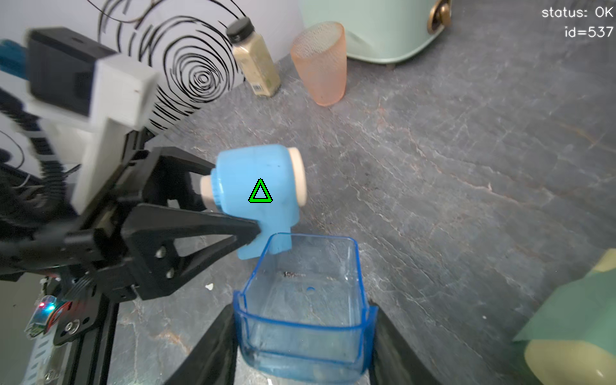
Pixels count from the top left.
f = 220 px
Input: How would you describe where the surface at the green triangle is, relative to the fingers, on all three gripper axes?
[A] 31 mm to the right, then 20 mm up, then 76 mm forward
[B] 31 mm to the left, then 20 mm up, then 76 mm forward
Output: B
